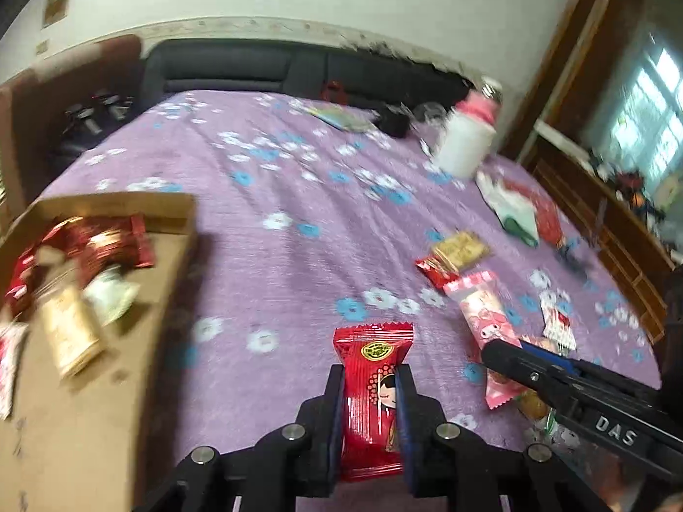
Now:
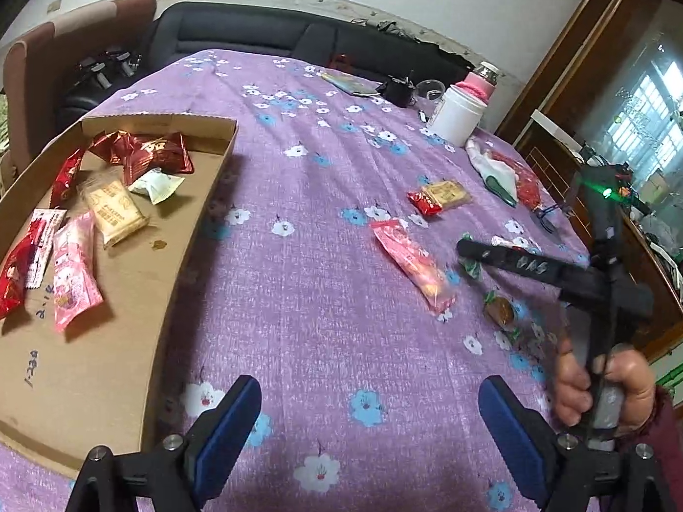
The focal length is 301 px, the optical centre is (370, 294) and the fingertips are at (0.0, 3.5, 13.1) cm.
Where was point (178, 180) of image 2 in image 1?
[131, 286]
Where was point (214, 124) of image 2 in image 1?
[173, 201]
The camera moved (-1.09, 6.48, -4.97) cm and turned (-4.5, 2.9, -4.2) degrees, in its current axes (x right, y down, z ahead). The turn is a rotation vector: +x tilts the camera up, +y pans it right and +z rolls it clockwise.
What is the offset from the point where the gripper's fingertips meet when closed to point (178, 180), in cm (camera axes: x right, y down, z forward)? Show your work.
Same point in image 1: (131, 286)
Lens distortion: too large to triangulate
Depth ≈ 19.2 cm
Right of the camera ≈ -15.3 cm
Down from the camera ≈ -9.2 cm
From the fingertips = (right, down, depth) − fingertips = (-15.3, -9.2, 19.2) − (0.0, 3.5, 13.1) = (-15.3, -12.7, 6.1) cm
Would closing now pinch that exact spot? no
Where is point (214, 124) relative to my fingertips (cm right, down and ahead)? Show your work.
Same point in image 1: (173, 201)
Lens distortion: significant, but it mostly cancels in the depth
With the camera's turn undone = (173, 201) rotated by (4.5, -2.9, 4.2) degrees = (153, 155)
Disparity in x = 153 − 214 = -61 px
Pixels from centre = 153 − 370 = -217 px
Depth = (focal length × move right − pixels from centre × move ahead) ÷ disparity = (301 × (-1.09) − (-217) × (-4.97)) ÷ (-61) = (-328.09 − 1078.49) ÷ (-61) = -1406.58 ÷ (-61) = 23.1 cm
Right of the camera ≈ -15.3 cm
Down from the camera ≈ -16.6 cm
From the fingertips = (right, down, depth) − fingertips = (-15.3, -16.6, 23.1) − (0.0, 3.5, 13.1) = (-15.3, -20.1, 10.0) cm
Would closing now pinch that exact spot? no
